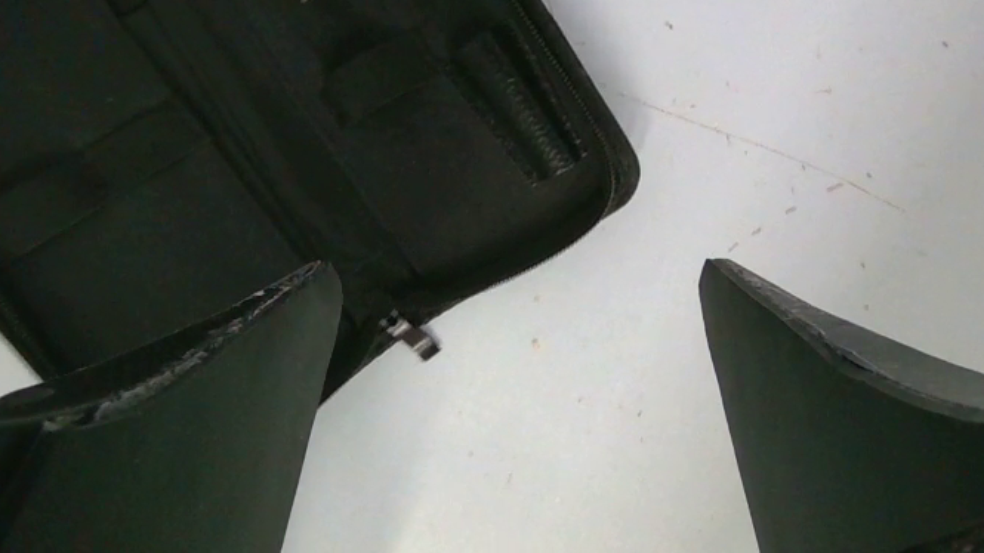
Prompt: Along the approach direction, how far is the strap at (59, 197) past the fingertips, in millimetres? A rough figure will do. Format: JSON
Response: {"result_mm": 60}

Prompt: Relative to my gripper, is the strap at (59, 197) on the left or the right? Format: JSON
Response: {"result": "left"}

